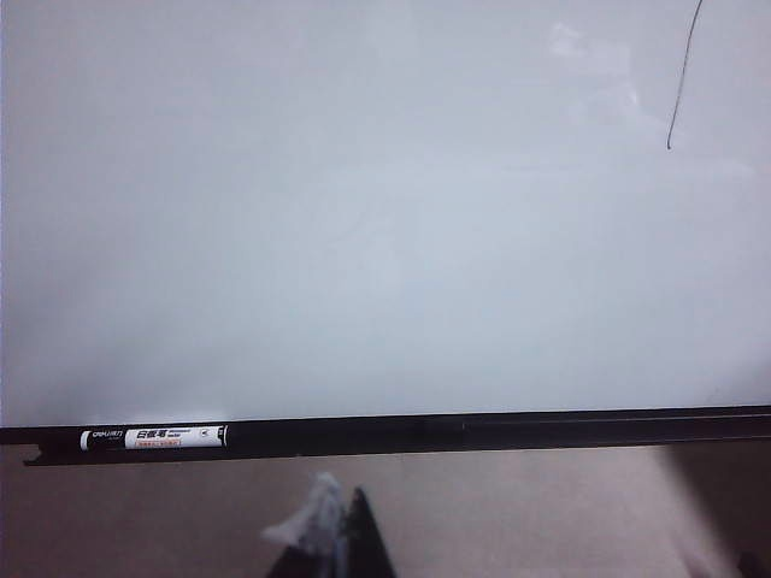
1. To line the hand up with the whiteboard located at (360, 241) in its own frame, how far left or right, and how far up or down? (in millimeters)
Left: 18 millimeters and down: 77 millimeters.
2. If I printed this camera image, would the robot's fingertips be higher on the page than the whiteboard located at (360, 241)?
No.
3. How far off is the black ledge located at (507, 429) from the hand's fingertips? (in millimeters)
387 millimeters.
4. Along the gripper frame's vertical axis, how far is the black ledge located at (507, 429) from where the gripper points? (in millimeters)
Down: 246 millimeters.
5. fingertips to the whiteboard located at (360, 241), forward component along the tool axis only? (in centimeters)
28.9 centimeters.
